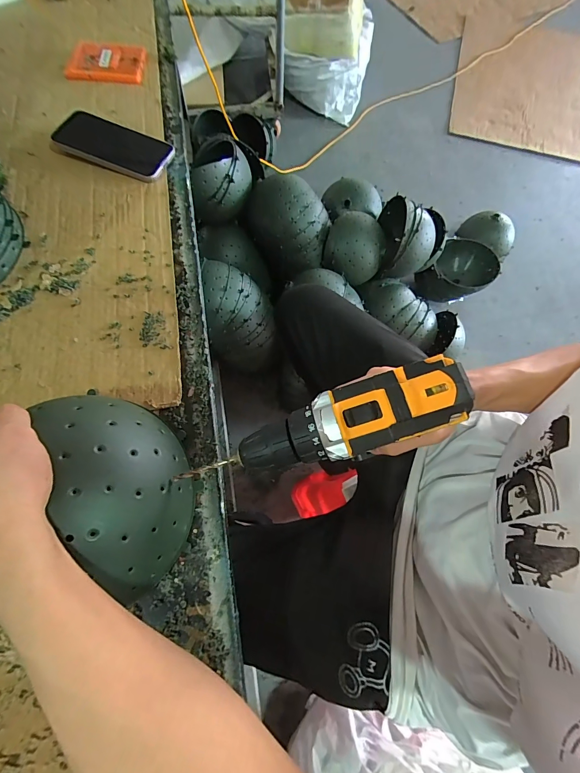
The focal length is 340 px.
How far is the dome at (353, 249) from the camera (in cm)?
99.6
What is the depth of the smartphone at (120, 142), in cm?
51.2
